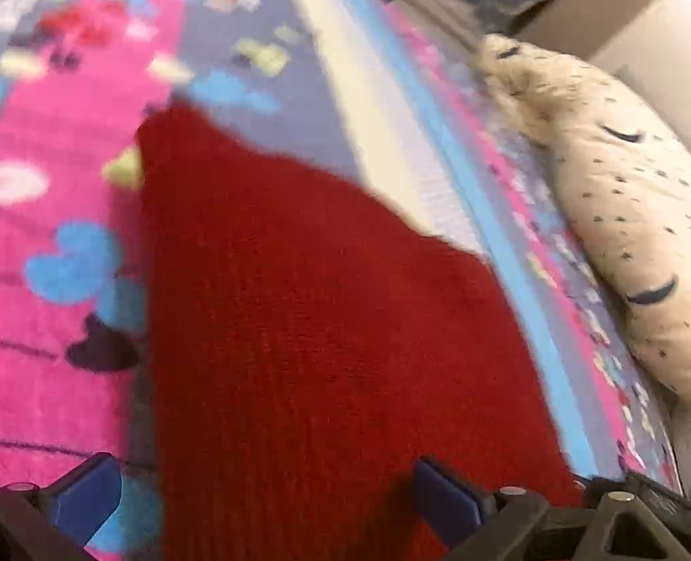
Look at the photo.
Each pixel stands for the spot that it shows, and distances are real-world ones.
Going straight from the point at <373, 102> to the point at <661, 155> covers ninety-seven centimetres.
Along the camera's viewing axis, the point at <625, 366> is eighty-nine centimetres out.
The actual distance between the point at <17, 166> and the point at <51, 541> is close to twenty-four centimetres.
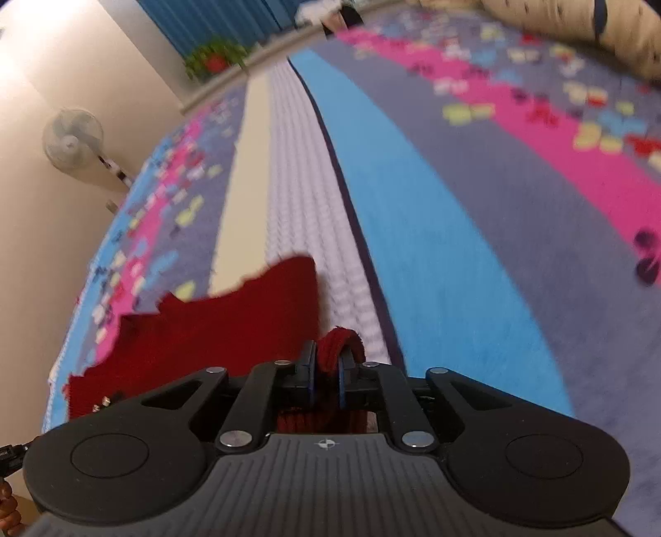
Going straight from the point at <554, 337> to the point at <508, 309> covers four centimetres.
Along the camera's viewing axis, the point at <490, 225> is twenty-five centimetres out.
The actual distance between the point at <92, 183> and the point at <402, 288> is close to two hundred twenty-nine centimetres.
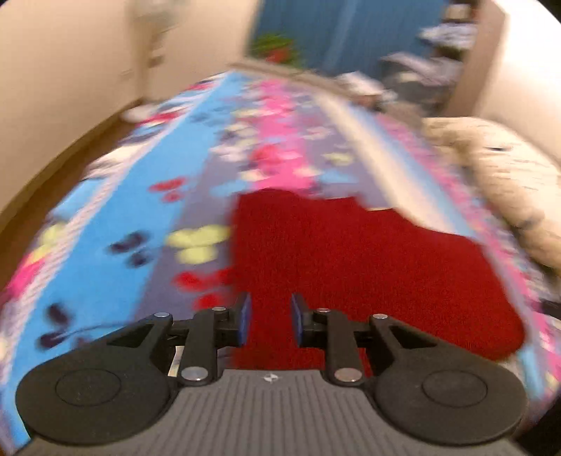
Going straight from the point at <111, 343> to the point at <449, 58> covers three hundred sixteen centimetres.
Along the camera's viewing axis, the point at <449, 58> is one hundred seventy-seven centimetres out.
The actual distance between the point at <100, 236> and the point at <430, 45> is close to three hundred twenty-nine centimetres.
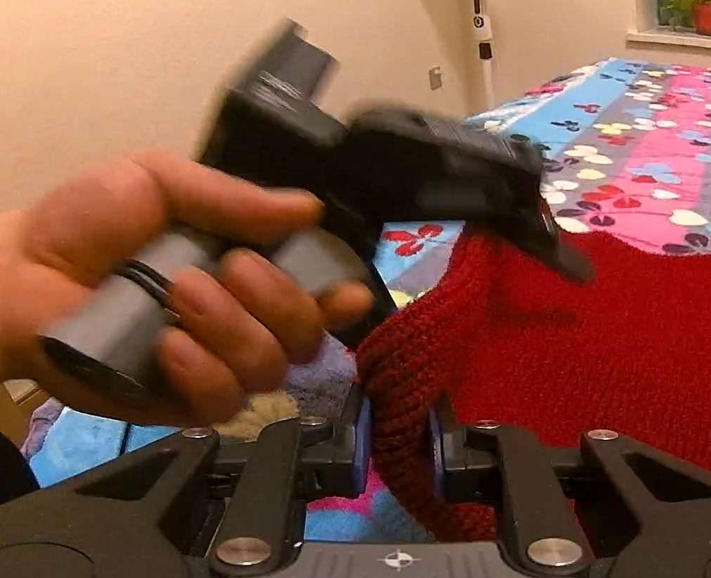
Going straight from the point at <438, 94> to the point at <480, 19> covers thirty-eight centimetres.
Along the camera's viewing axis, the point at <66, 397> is sixteen centimetres out.
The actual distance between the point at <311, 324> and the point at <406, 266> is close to thirty centimetres.
